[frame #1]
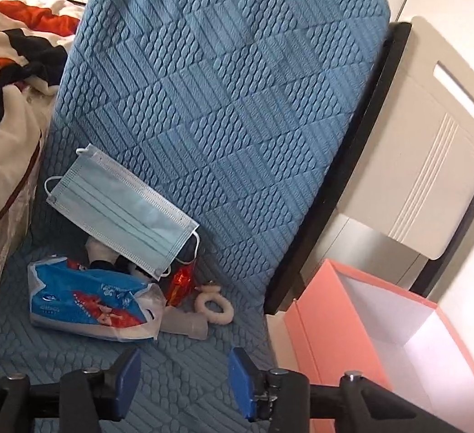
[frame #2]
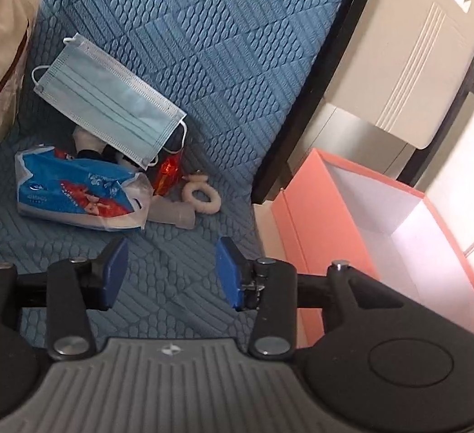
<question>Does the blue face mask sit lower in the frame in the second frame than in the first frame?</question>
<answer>no</answer>
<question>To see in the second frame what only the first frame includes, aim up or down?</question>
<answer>up</answer>
